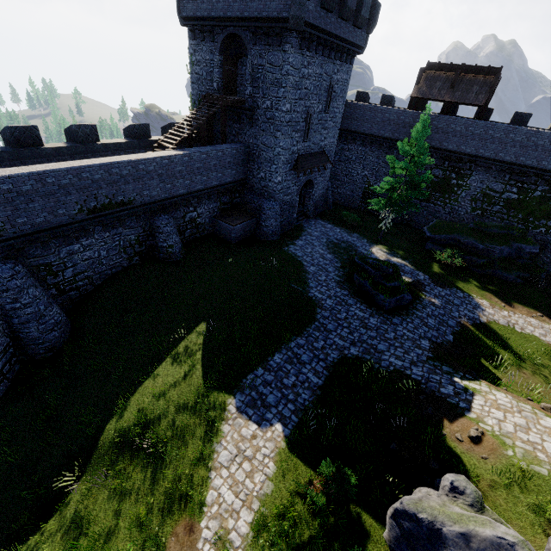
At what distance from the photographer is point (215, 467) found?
31.2 feet

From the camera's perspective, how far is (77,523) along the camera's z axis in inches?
359

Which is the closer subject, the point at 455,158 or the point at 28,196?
the point at 28,196

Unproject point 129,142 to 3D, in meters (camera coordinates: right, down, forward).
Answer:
(-9.77, -8.90, 18.44)

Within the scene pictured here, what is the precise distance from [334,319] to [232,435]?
8248 millimetres

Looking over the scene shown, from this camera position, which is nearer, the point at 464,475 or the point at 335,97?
the point at 464,475

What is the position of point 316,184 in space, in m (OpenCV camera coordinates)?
(4.09, -9.08, 27.55)

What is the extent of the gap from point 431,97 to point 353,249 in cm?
1554

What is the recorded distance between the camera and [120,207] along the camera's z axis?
15664 millimetres

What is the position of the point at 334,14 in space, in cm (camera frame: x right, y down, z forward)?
(391, -1732, 1827)

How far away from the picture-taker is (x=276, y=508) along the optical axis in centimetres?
854

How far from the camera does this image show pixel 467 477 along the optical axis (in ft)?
27.7

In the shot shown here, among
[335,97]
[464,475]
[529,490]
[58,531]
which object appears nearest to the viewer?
[529,490]

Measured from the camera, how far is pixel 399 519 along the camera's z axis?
7898 mm

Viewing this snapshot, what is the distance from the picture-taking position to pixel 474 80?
23875mm

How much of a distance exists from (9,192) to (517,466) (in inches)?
816

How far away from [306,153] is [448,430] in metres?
21.5

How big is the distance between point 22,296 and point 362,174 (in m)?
31.2

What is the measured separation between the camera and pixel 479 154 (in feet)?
80.0

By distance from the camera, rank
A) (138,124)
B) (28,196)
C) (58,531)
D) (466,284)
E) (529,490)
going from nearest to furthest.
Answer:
(529,490) < (58,531) < (28,196) < (138,124) < (466,284)

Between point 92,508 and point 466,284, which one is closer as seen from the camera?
point 92,508

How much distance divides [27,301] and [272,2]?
2118 centimetres

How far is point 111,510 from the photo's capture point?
9195 millimetres
